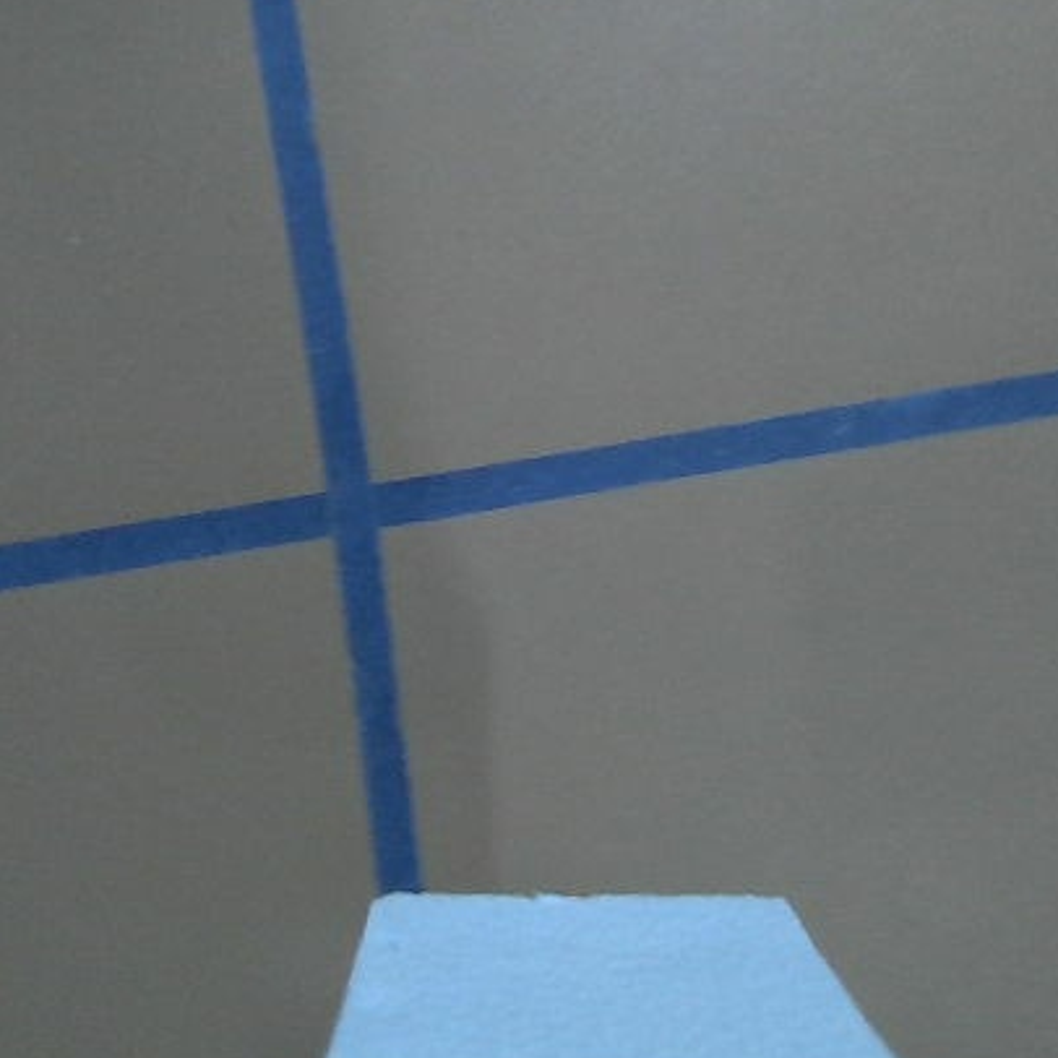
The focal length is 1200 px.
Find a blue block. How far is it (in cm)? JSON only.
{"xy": [496, 1012], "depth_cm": 12.9}
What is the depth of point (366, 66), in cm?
26.4
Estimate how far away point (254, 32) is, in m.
0.263
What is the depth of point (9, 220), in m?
0.262
